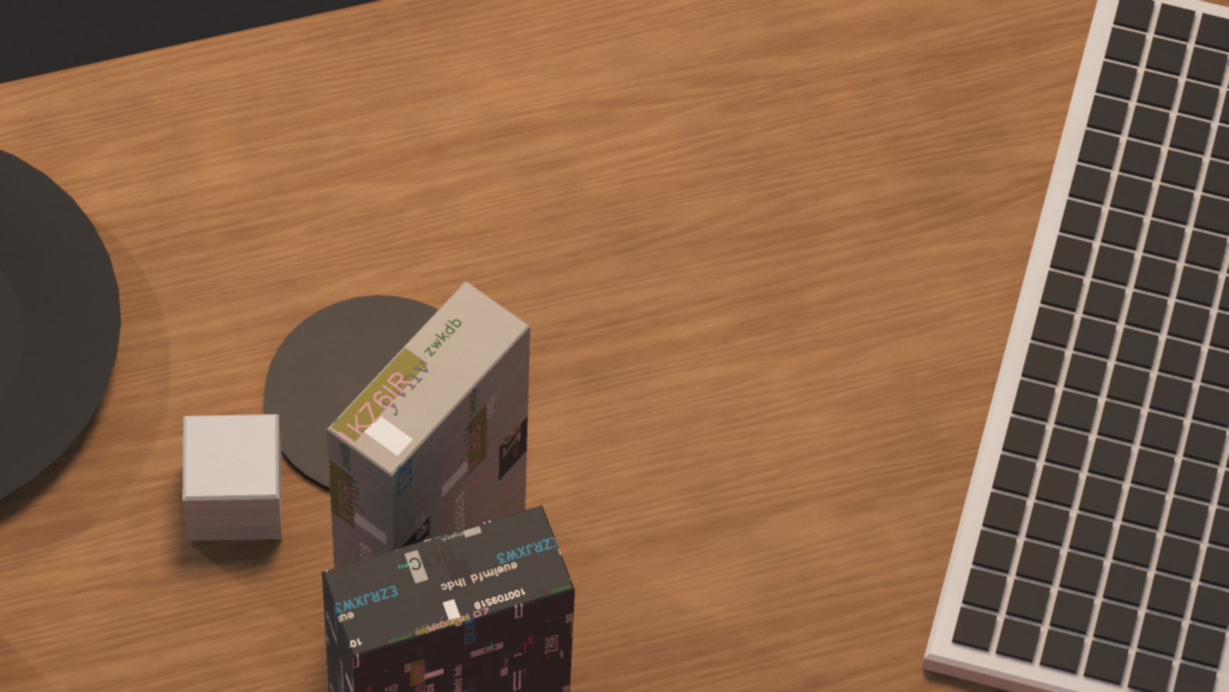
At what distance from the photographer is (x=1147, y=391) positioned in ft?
6.596

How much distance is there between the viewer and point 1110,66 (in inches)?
82.20

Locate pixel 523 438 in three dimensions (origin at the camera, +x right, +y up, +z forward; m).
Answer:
(-0.038, -0.038, 1.917)

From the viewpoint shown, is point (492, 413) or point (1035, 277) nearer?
point (492, 413)

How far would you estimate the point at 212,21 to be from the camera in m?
3.185

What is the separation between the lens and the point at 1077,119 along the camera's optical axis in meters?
2.077

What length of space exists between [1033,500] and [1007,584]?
0.042 m

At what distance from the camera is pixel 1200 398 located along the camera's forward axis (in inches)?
78.98

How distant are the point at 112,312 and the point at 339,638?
28.1 centimetres

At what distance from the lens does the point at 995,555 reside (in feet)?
6.450

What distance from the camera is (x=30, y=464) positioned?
197.4cm

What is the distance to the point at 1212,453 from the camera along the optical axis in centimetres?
199.3

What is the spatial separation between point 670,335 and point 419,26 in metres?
0.196

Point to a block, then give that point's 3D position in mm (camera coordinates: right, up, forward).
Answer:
(232,477), at (-161, -55, 1947)

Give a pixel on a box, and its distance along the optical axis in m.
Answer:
[434,434], 1.817 m

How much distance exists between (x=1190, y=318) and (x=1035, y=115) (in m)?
0.131

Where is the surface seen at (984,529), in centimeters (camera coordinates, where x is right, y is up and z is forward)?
(15.8, -7.8, 197.5)

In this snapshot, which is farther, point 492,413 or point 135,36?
point 135,36

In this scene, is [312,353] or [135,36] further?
[135,36]
